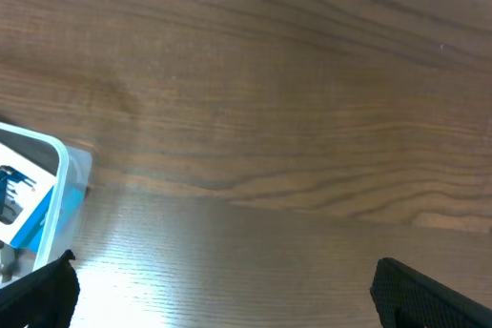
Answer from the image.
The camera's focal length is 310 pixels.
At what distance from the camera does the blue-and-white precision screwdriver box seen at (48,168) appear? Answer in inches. 13.7 in.
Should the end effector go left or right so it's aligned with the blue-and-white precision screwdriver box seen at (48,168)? Left.
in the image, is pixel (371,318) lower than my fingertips Yes.
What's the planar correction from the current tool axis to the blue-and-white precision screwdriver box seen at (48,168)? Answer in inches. Left: 7.8 in, down: 2.8 in.
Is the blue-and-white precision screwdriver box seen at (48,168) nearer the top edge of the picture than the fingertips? Yes.
